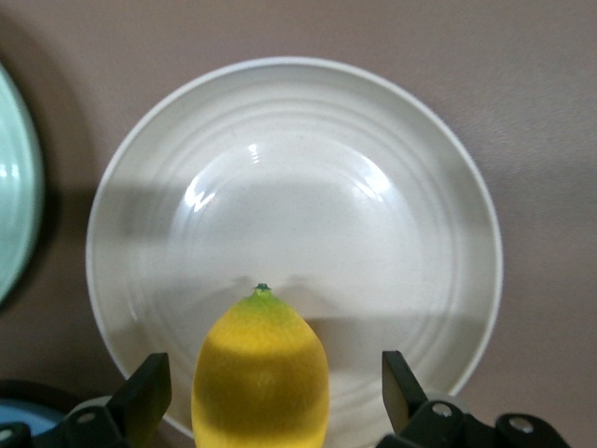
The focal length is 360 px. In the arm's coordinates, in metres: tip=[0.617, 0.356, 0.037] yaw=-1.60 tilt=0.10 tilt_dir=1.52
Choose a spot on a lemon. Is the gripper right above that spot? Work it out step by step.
Lemon: pixel (262, 374)
Spot straight below the gripper: (277, 356)
Gap right in the image ≈ -0.002 m
Gap up in the image ≈ 0.006 m, after correcting for the viewing angle (in raw pixels, the point is below the landing spot)
Image right, in the arm's axes = (cos(yaw), sin(yaw)) = (cos(-1.60), sin(-1.60)) = (-0.029, -1.000)
Image up, in the arm's axes = (-sin(yaw), cos(yaw)) = (1.000, -0.029)
Move = gap right · image right + gap up · image up = -0.002 · (-0.029, -1.000) + 0.006 · (1.000, -0.029) = (0.006, 0.002) m
Target = tip + move = (0.617, 0.356) + (0.006, 0.002) = (0.623, 0.358) m
Distance to move = √(0.006² + 0.002²) = 0.006 m
Lined up (within 0.02 m)? 0.006 < 0.02, so yes
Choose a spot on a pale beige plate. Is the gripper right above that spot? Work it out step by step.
Pale beige plate: pixel (308, 215)
Spot straight below the gripper: (277, 356)
Gap right in the image ≈ 0.012 m
Gap up in the image ≈ 0.062 m
Image right, in the arm's axes = (cos(yaw), sin(yaw)) = (cos(-1.60), sin(-1.60)) = (-0.029, -1.000)
Image up, in the arm's axes = (-sin(yaw), cos(yaw)) = (1.000, -0.029)
Move = gap right · image right + gap up · image up = 0.012 · (-0.029, -1.000) + 0.062 · (1.000, -0.029) = (0.062, -0.014) m
Target = tip + move = (0.617, 0.356) + (0.062, -0.014) = (0.679, 0.342) m
Distance to move = √(0.062² + (-0.014)²) = 0.064 m
Lined up (within 0.02 m)? 0.064 ≥ 0.02, so no
